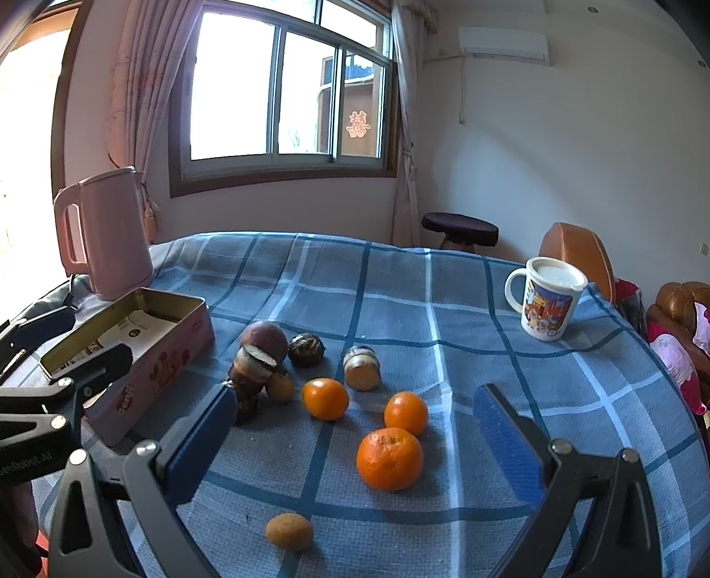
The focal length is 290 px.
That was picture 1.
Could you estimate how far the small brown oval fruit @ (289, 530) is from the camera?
12 centimeters
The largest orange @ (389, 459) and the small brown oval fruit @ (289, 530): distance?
8 centimeters
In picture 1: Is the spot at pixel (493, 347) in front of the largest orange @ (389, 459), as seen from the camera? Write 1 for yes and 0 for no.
0
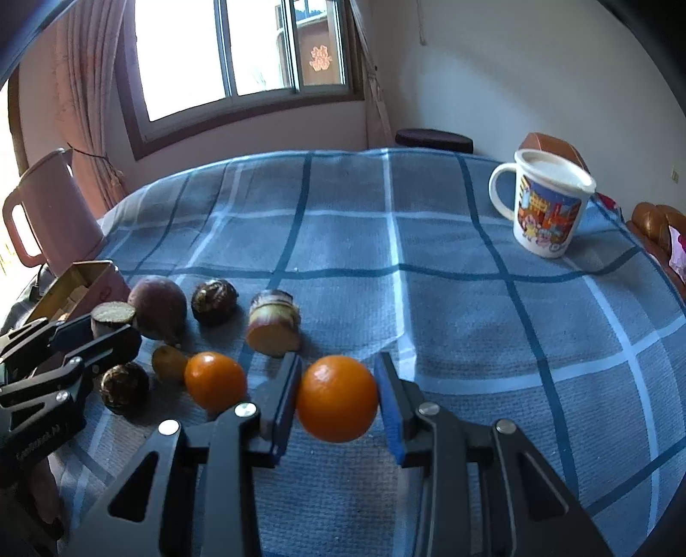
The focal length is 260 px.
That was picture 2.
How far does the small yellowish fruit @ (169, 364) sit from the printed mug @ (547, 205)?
34 centimeters
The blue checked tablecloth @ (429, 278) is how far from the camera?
20 centimeters
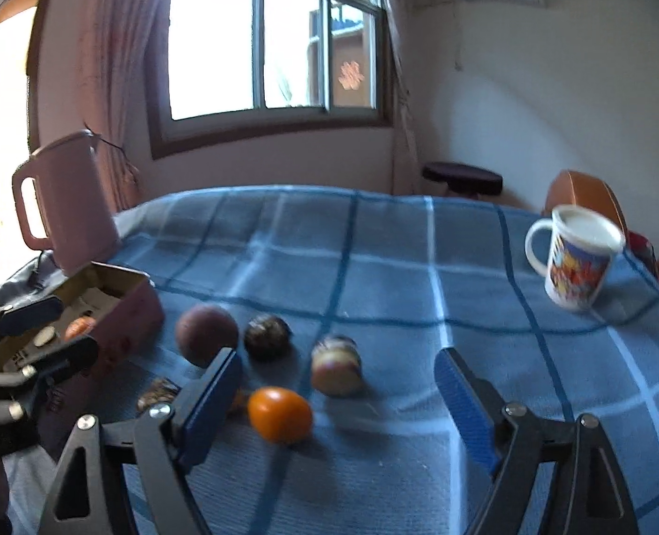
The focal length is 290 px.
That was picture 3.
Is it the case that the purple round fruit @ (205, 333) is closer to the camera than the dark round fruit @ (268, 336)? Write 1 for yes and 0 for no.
1
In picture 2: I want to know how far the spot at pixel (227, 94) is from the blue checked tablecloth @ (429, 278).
155 centimeters
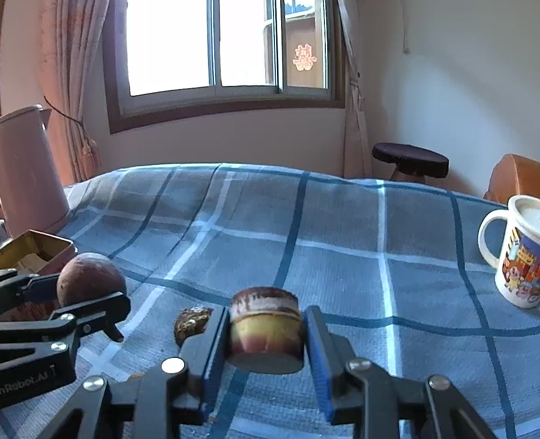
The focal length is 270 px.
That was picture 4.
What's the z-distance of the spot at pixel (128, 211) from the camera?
37 centimeters
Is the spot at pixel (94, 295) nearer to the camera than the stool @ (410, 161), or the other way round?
The spot at pixel (94, 295)
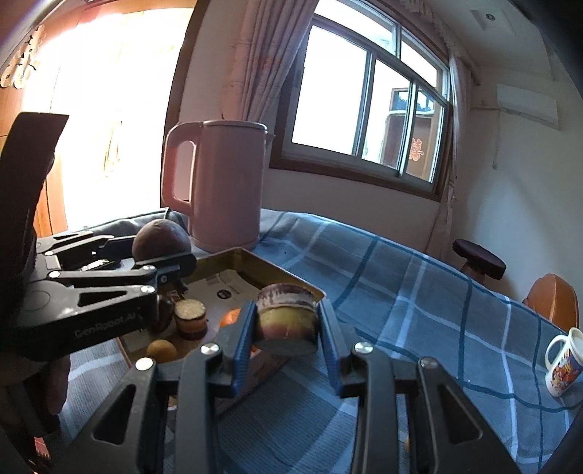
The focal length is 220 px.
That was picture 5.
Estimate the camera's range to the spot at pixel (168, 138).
31 centimeters
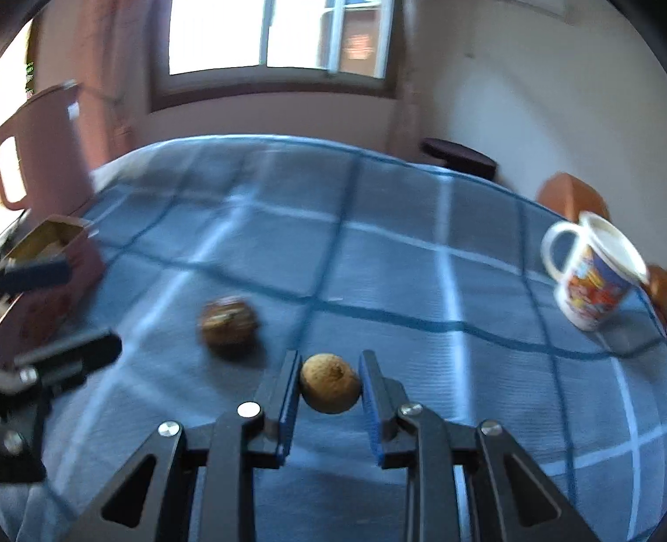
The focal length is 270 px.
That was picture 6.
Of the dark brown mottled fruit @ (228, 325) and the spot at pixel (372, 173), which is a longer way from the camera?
The spot at pixel (372, 173)
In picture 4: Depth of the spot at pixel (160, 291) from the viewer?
23 centimeters
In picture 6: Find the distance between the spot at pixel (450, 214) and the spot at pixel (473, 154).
192 centimeters
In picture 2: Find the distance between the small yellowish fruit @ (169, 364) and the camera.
14 centimeters
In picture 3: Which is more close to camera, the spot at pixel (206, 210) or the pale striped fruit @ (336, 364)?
The pale striped fruit @ (336, 364)
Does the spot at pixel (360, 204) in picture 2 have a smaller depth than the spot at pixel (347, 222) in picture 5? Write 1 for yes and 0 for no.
1
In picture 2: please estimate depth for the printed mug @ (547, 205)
18 centimeters
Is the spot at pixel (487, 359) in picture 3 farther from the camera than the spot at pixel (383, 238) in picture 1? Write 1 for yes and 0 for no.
0
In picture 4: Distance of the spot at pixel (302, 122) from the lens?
188 centimeters
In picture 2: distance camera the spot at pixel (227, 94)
106 centimeters
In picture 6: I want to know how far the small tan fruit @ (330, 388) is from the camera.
10 centimeters
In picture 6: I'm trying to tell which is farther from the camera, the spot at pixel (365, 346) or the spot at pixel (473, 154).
The spot at pixel (473, 154)
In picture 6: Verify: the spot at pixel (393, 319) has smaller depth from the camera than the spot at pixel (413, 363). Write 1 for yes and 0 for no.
0
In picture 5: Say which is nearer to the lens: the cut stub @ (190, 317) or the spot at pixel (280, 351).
The spot at pixel (280, 351)
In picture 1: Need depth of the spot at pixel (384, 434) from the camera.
18 centimeters
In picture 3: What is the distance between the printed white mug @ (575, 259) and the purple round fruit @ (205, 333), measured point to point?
34 centimeters
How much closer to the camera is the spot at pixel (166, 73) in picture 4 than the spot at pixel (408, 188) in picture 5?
43 centimeters
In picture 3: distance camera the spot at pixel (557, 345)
20 centimeters
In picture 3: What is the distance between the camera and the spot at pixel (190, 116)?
107 centimeters
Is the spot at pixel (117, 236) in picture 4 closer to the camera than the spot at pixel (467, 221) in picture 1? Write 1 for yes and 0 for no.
1
